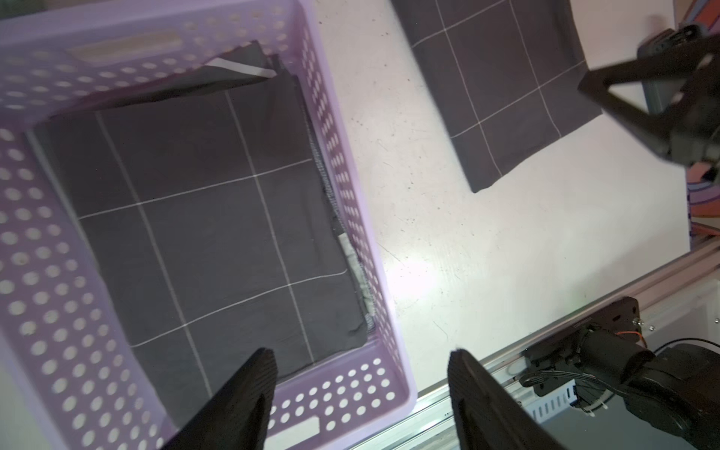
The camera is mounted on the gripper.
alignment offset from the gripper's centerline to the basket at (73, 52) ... left by 18 cm, up by 11 cm
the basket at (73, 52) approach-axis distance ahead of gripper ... 13 cm
